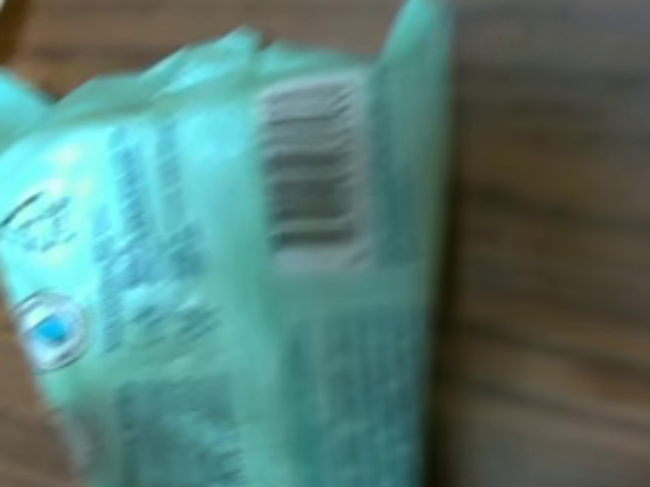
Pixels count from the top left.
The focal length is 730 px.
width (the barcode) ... 0.014 m.
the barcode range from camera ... 0.100 m.
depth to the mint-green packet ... 0.106 m.
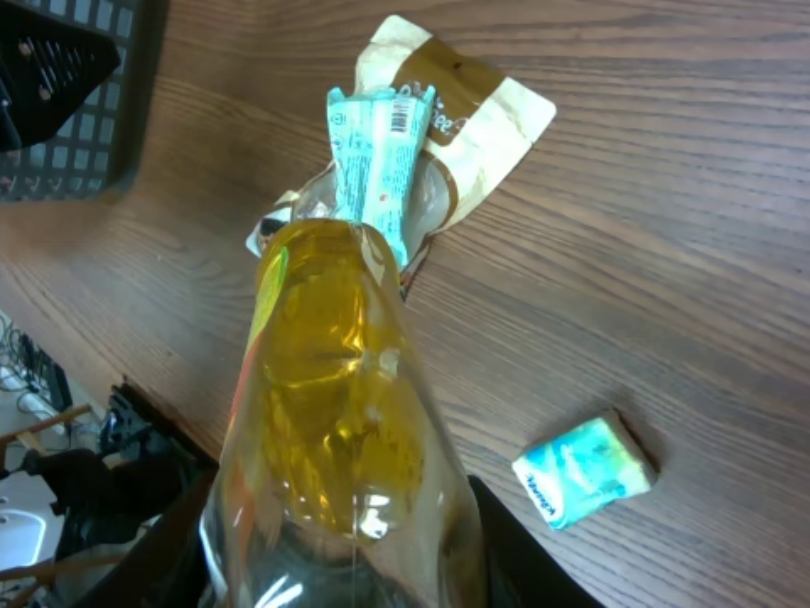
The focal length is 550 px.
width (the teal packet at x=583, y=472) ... 0.049 m.
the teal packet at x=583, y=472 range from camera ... 0.339 m.
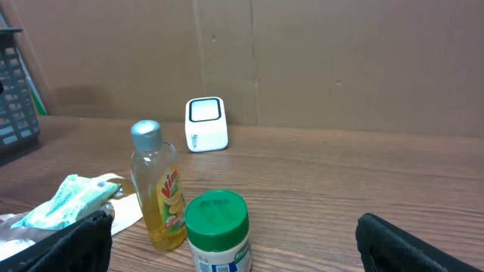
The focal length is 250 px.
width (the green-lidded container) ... 0.060 m.
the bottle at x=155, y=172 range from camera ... 0.272 m.
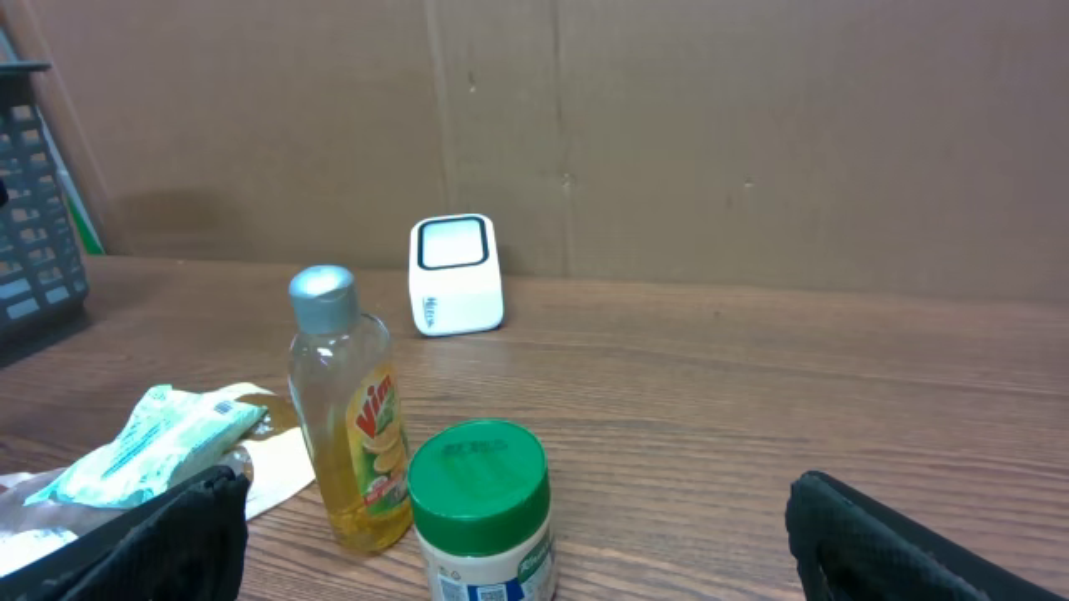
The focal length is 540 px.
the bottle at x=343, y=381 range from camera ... 0.272 m.
